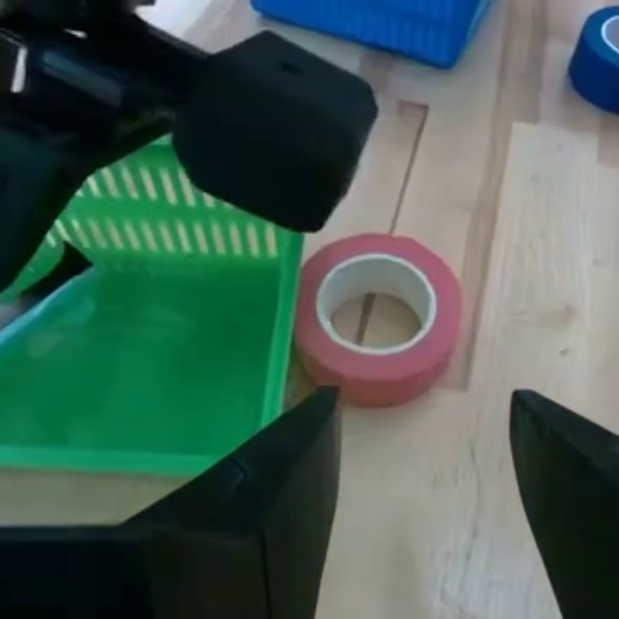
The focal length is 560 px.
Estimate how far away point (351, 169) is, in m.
0.127
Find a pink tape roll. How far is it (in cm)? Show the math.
Pixel: (373, 263)
Opposite edges: (368, 404), (389, 235)
Size in pixels = √((389 - 368)² + (404 - 235)²) = 170 px
Real size ≈ 6.4 cm
Distance = focal length × real size / size in pixels = 560 × 6.4 / 170 = 21.1 cm
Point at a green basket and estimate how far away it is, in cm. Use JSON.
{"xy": [133, 387], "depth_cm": 20.4}
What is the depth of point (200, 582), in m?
0.045
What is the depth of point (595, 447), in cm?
7.8
